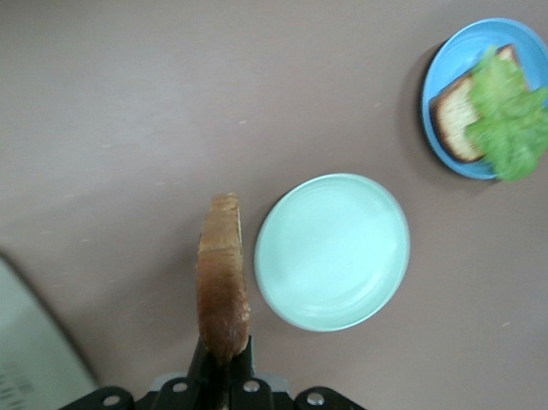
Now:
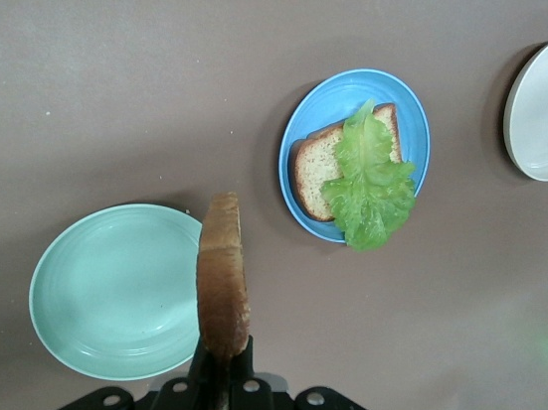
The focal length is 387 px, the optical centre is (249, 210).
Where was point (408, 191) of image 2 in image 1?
[544, 117]
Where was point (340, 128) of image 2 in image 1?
[469, 77]
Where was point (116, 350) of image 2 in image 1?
[321, 307]
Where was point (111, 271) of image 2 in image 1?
[307, 239]
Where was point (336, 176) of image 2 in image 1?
[475, 119]
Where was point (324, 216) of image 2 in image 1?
[472, 157]
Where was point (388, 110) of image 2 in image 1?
[508, 50]
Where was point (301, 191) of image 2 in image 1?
[446, 139]
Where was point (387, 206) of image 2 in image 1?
[528, 135]
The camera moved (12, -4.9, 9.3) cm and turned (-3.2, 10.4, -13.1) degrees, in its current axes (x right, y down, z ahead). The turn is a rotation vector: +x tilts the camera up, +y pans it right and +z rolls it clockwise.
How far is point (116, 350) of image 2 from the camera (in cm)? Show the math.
Match in image 1: (321, 307)
Lens distortion: small
Without the rotation = (321, 307) rotated by (3.2, -10.4, 13.1) degrees = (229, 289)
Parallax in x = 229 − 116 = 113 px
Pixels from centre = 229 − 249 = -20 px
Depth = (focal length × move right − pixels from centre × move ahead) ÷ parallax = (387 × 12 − (-20) × 9.3) ÷ 113 = (4644 − (-186)) ÷ 113 = 4830 ÷ 113 = 42.7 cm
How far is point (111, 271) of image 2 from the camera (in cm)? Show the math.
Match in image 1: (307, 239)
Lens distortion: small
Without the rotation = (307, 239) rotated by (3.2, -10.4, 13.1) degrees = (231, 222)
Parallax in x = 231 − 111 = 120 px
Pixels from centre = 231 − 249 = -18 px
Depth = (focal length × move right − pixels from centre × move ahead) ÷ parallax = (387 × 12 − (-18) × 9.3) ÷ 120 = (4644 − (-167.4)) ÷ 120 = 4811.4 ÷ 120 = 40.1 cm
